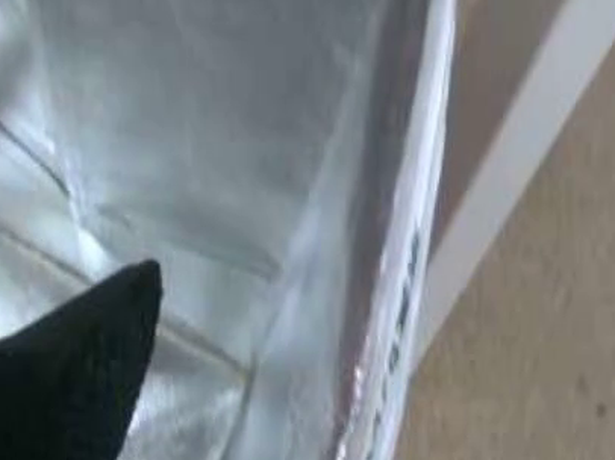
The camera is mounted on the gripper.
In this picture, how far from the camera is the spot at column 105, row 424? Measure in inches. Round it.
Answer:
4 inches.
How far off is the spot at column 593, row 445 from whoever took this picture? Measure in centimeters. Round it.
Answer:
43 centimeters.
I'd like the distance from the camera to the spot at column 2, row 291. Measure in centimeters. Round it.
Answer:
41 centimeters.
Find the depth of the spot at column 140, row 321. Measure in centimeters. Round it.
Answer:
11 centimeters.
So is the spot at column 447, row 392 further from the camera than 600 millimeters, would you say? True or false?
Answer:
False.
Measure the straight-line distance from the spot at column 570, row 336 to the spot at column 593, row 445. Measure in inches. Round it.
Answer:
2 inches.
